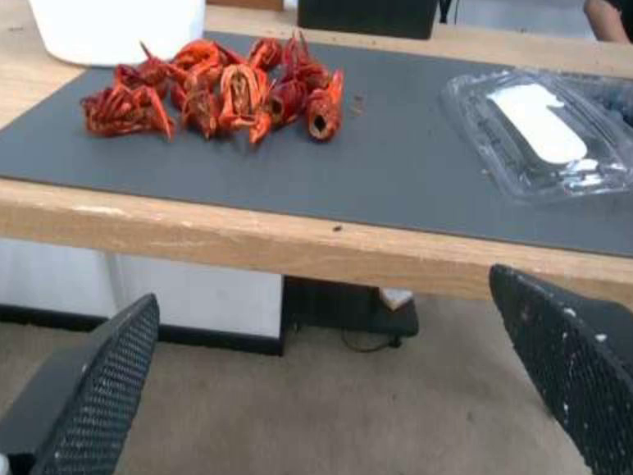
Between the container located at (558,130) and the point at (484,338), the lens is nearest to the container located at (558,130).
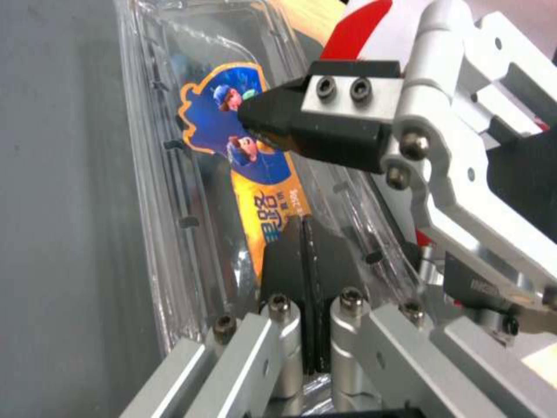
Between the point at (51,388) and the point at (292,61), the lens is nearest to the point at (51,388).
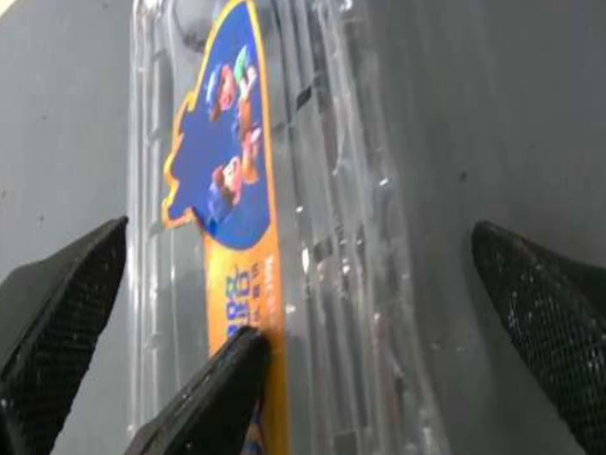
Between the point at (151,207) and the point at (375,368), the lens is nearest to the point at (375,368).
